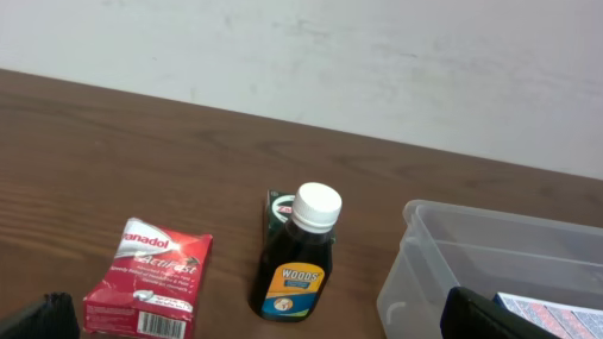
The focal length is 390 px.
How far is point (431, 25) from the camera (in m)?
0.531
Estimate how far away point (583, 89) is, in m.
0.578
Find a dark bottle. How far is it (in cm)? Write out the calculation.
Position in the image: (296, 257)
Opposite edges: (268, 239), (331, 268)
Apparent size = sqrt((331 - 268)^2 + (268 - 239)^2) = 69 px
Physical size ≈ 4.7 cm
Depth = focal length * physical size / apparent size = 390 * 4.7 / 69 = 26.6 cm
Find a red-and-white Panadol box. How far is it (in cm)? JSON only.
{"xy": [140, 303], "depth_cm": 24.5}
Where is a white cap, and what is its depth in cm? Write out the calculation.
Position in the image: (316, 203)
Opposite edges: (308, 231), (323, 185)
Apparent size = sqrt((323 - 308)^2 + (231 - 185)^2) = 48 px
Physical size ≈ 3.2 cm
Depth = focal length * physical size / apparent size = 390 * 3.2 / 48 = 26.0 cm
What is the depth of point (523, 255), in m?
0.321
